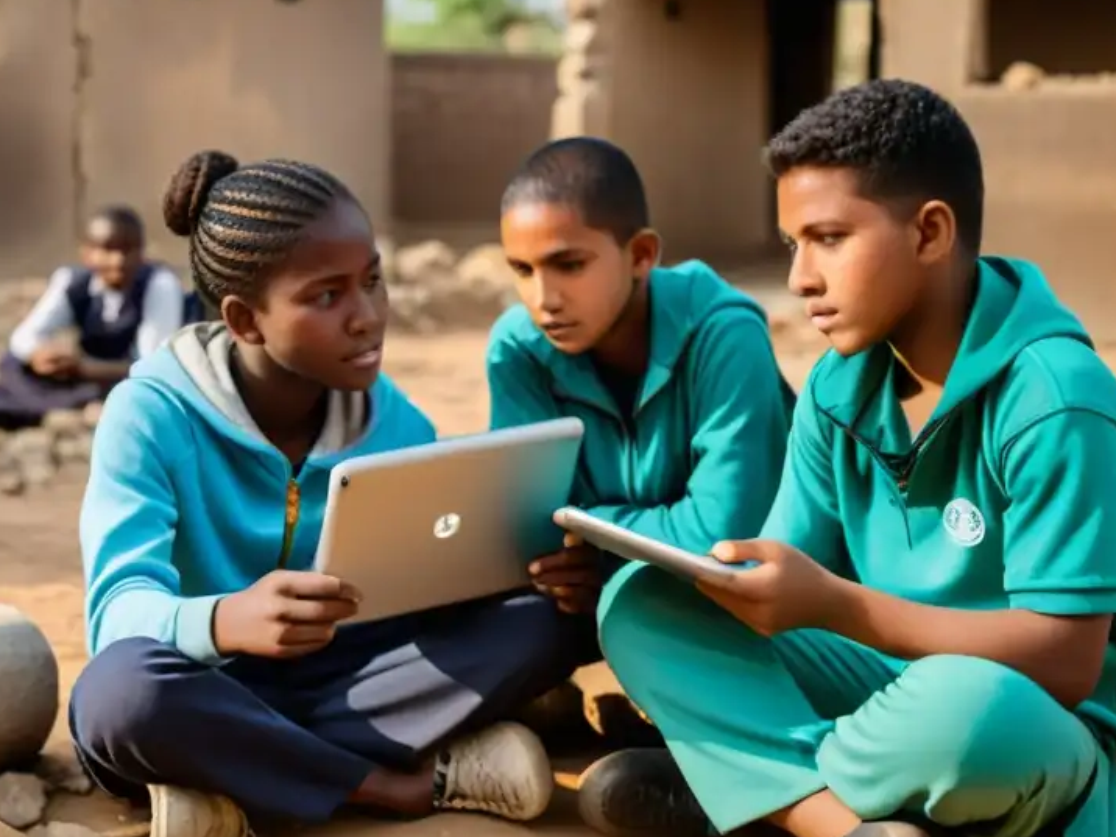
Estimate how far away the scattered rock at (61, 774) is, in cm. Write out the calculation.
Endpoints: (36, 770), (92, 783)
Actual span ~ 11.4 cm
Span in the image = sqrt((92 - 36)**2 + (783 - 770)**2) = 57 px
Focal length ~ 1750 px
Depth = focal length * actual span / span in the image = 1750 * 11.4 / 57 = 350.0 cm
